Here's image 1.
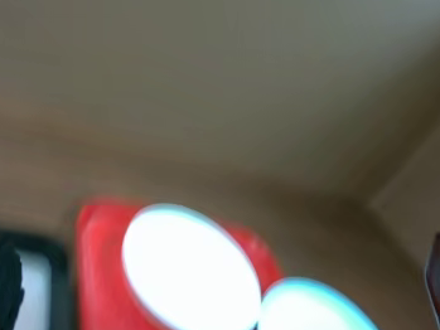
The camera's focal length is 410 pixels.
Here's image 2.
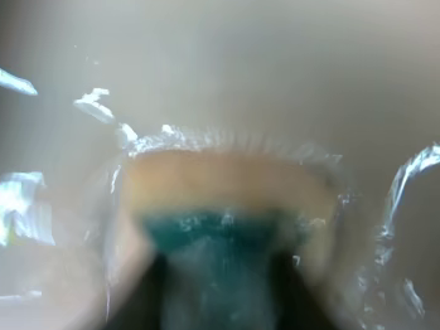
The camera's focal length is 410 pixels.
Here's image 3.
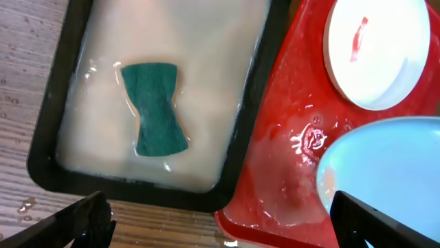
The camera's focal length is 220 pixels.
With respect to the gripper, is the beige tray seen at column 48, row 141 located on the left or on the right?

left

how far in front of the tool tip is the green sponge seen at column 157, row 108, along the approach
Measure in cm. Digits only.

14.8

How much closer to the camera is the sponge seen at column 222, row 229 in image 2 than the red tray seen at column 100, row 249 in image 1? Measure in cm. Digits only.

35.6

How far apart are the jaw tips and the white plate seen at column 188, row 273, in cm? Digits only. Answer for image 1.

43.7

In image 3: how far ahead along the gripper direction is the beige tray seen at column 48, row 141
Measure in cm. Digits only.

10.4

